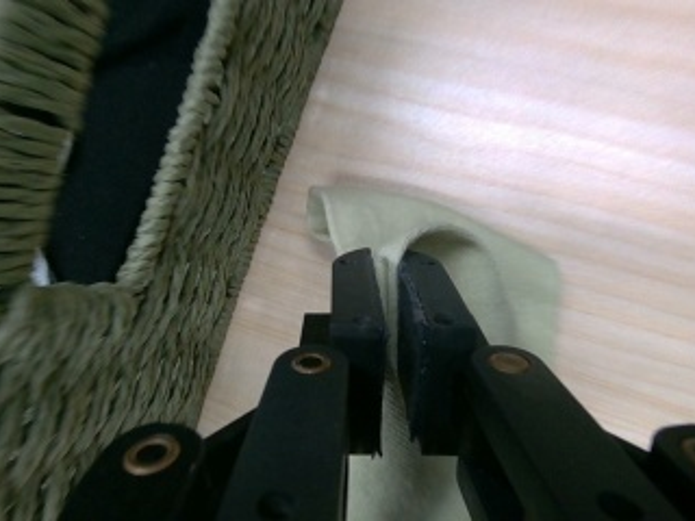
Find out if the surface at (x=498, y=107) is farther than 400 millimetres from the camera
No
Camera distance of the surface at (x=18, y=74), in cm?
7.4
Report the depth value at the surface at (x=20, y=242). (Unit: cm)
8.1
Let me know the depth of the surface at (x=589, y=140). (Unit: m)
0.161
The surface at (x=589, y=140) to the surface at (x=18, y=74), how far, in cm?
16.1
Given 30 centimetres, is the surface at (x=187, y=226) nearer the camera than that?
Yes
